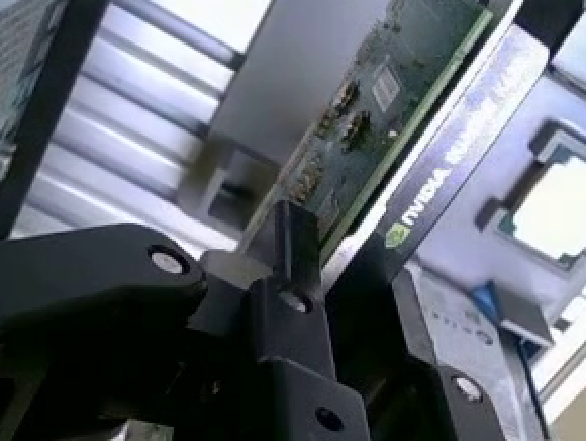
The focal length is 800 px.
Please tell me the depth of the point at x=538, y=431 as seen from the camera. 347 mm
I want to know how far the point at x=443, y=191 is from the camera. 135 mm
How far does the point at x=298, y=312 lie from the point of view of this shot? 112 mm
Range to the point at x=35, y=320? 85 mm
